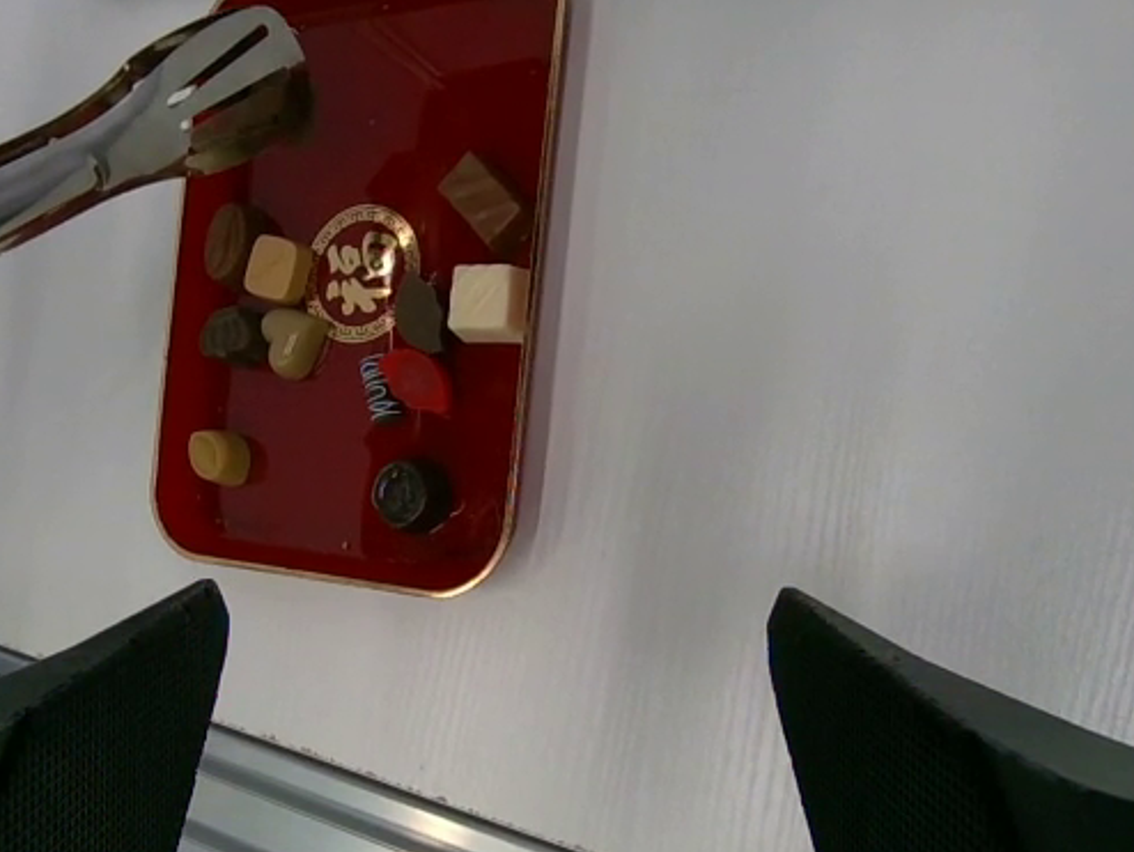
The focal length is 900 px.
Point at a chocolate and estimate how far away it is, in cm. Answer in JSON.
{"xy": [487, 301], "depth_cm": 31.5}
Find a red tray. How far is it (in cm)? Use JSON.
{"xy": [462, 70], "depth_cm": 34.1}
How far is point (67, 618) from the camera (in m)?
0.422
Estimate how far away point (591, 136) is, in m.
0.318
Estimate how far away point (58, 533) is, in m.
0.427
